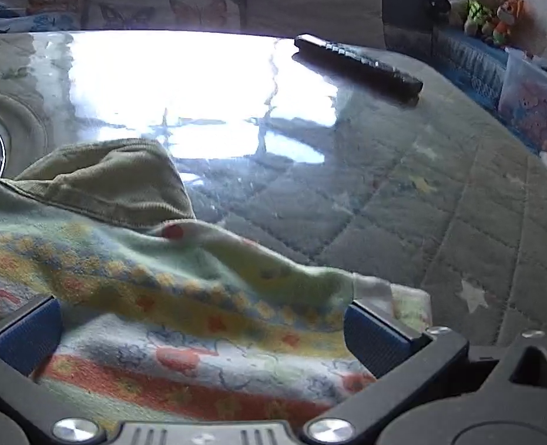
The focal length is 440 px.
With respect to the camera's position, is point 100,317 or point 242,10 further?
point 242,10

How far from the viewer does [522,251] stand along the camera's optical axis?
26.4 centimetres

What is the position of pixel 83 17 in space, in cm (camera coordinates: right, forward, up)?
(-71.6, 144.6, 79.9)

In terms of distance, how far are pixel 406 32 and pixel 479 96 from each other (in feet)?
1.671

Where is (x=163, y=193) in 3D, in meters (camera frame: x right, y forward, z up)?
(-0.054, 0.212, 0.014)

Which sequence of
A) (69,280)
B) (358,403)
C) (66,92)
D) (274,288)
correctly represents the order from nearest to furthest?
(358,403) < (69,280) < (274,288) < (66,92)

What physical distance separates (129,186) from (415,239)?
165 millimetres

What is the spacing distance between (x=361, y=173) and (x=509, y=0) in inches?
70.24

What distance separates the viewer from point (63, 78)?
1.153ft

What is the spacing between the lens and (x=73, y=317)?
0.138 metres

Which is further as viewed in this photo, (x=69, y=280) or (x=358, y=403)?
(x=69, y=280)

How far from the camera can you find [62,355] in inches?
4.82

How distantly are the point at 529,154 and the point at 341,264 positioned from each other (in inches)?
12.39

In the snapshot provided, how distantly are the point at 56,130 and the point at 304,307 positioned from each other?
0.721 ft

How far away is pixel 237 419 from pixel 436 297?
0.430ft

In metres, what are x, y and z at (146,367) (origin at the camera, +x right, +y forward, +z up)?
(-0.039, 0.131, -0.047)

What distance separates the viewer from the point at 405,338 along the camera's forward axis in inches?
4.06

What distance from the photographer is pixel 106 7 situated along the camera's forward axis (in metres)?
1.436

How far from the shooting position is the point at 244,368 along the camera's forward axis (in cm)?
14.3

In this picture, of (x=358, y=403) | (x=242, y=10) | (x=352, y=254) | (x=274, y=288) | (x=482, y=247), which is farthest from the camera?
(x=242, y=10)

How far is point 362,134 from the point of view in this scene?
1.159 ft

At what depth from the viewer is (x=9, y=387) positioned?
62mm

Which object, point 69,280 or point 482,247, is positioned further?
point 482,247
